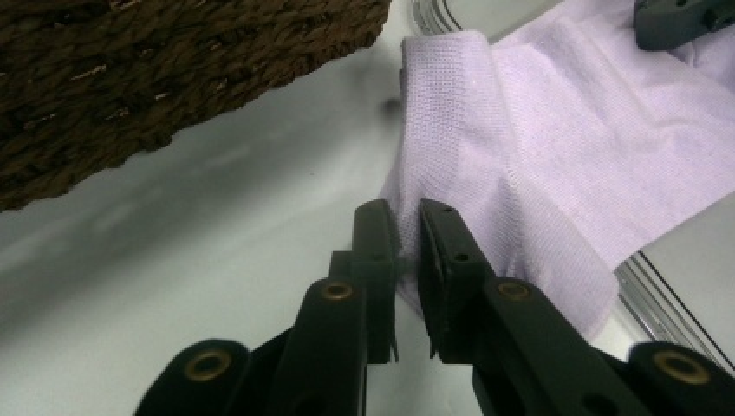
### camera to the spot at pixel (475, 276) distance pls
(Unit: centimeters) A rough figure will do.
7 cm from the camera.

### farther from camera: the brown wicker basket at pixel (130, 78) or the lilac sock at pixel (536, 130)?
The lilac sock is farther.

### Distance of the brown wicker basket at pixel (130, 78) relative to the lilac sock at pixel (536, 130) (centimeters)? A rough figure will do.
About 12 cm.

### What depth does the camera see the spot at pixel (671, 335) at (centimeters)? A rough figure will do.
About 12 cm.

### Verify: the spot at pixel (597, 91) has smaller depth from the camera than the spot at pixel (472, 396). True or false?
false

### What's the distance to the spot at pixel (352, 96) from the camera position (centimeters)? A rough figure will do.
Around 13 cm.

